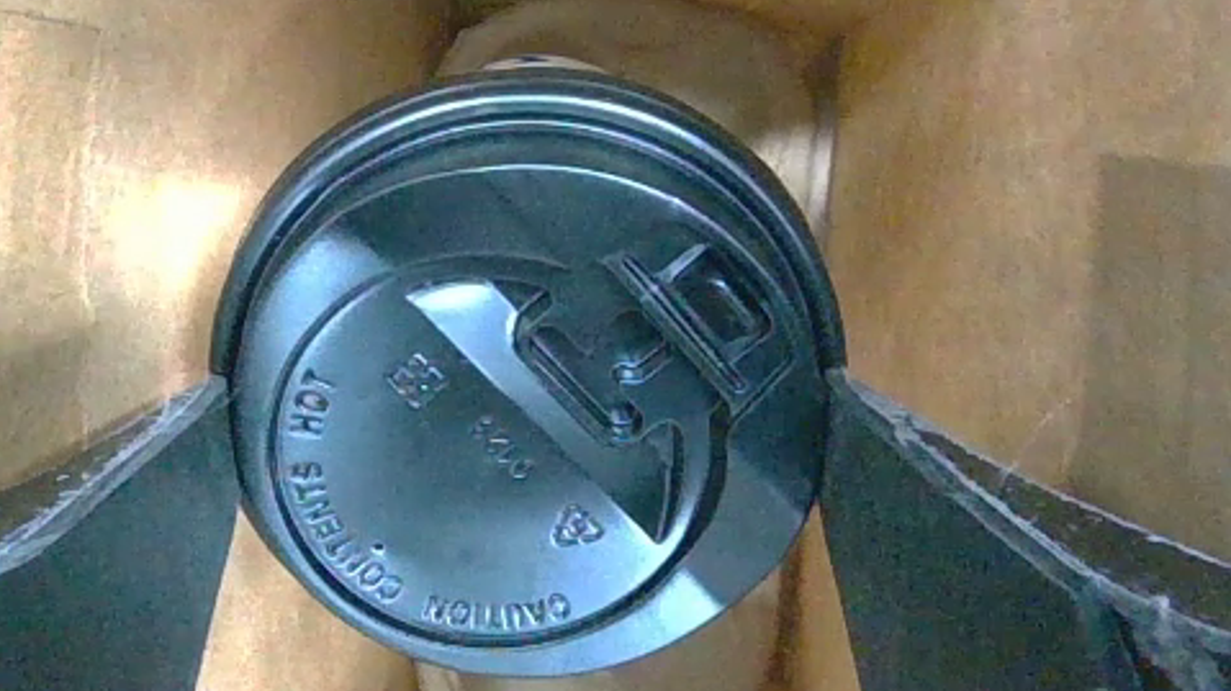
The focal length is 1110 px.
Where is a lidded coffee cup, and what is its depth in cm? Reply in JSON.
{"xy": [481, 509], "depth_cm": 14.7}
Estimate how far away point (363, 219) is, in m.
0.14
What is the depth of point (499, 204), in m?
0.14
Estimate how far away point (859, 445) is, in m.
0.13
